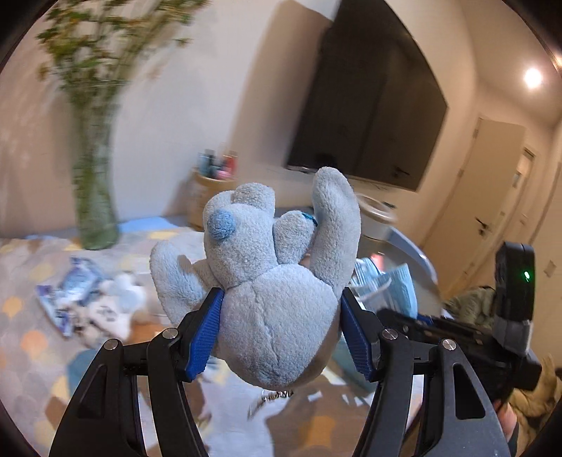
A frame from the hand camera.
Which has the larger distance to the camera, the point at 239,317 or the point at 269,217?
the point at 269,217
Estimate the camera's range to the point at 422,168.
approximately 88.1 cm
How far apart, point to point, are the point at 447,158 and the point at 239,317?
approximately 201.7 cm
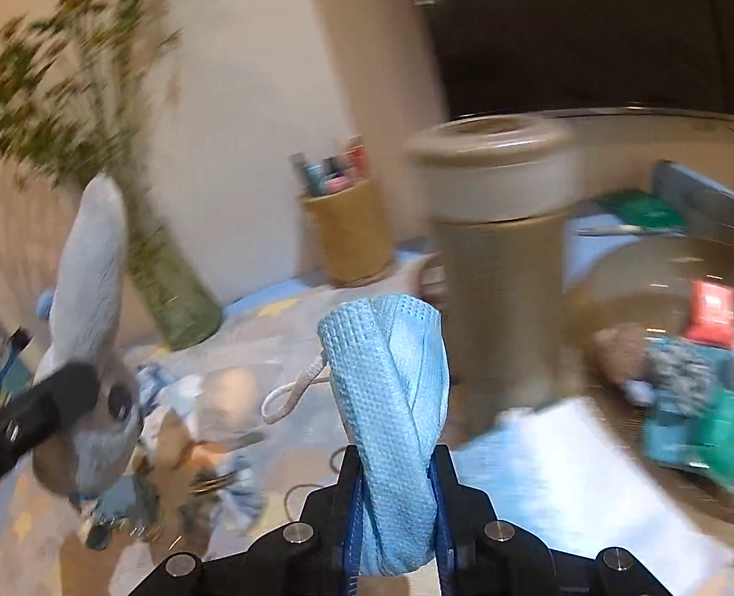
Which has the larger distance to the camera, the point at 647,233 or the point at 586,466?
the point at 647,233
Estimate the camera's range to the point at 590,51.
approximately 30.4 cm
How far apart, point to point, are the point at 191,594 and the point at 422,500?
approximately 6.5 cm
